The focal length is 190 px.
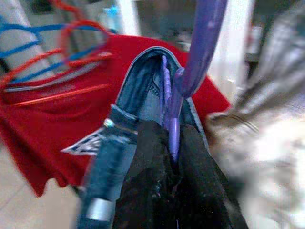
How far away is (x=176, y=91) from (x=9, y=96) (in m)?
0.329

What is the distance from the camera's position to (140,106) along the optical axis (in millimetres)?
217

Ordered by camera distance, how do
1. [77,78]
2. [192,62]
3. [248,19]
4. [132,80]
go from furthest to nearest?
1. [248,19]
2. [77,78]
3. [132,80]
4. [192,62]

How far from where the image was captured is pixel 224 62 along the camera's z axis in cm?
66.0

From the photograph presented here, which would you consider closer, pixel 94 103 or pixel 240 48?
pixel 94 103

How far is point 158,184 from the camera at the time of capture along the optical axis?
0.193 feet

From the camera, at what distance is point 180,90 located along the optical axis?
0.066 metres

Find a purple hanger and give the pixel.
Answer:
[173,119]

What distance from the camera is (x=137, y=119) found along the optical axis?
222 millimetres

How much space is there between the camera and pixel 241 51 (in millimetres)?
624

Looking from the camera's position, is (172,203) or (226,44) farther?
(226,44)

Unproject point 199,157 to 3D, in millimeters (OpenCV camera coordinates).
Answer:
(16, 16, 68)

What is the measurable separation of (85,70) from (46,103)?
9.3cm

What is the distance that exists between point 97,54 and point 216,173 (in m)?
0.277

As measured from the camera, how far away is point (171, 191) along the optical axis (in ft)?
0.207

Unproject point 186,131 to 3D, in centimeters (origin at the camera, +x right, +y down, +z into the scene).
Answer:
(1.4, 0.8, 8.0)

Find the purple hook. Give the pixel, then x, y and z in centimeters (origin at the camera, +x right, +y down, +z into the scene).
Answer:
(202, 43), at (1.4, -2.0, 5.5)

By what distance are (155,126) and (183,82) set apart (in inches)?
1.04

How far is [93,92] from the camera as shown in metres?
0.328
